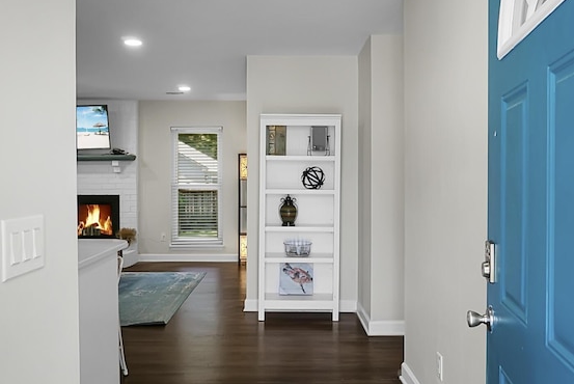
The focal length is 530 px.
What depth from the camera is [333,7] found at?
12.8ft

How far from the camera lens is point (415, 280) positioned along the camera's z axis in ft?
10.5

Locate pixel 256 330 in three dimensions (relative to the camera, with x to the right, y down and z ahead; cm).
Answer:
(-27, 122, 470)

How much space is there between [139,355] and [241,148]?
5.00m

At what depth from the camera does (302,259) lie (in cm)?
510

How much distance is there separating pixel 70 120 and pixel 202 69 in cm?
478

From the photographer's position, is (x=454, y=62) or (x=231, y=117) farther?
(x=231, y=117)

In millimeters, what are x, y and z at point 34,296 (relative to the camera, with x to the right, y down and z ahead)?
(-562, 233, 1184)

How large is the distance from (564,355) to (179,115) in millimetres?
8101

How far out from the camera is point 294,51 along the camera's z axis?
513 cm

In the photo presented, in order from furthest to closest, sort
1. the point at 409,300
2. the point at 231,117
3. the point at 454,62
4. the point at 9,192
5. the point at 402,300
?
1. the point at 231,117
2. the point at 402,300
3. the point at 409,300
4. the point at 454,62
5. the point at 9,192

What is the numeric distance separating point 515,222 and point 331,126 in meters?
3.99

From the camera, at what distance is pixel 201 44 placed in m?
4.89

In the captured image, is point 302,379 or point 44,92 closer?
point 44,92

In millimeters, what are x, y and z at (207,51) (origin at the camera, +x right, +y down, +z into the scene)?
(-773, -1360, 5150)

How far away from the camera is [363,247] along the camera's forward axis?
5.00 metres

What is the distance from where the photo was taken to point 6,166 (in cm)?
106

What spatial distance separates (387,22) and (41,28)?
345 cm

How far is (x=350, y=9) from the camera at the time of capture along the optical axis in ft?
12.9

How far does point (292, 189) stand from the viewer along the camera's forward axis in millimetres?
5114

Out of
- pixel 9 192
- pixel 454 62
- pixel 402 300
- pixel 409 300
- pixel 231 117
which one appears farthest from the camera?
pixel 231 117

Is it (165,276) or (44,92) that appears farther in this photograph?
(165,276)

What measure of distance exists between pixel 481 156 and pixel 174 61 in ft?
13.8
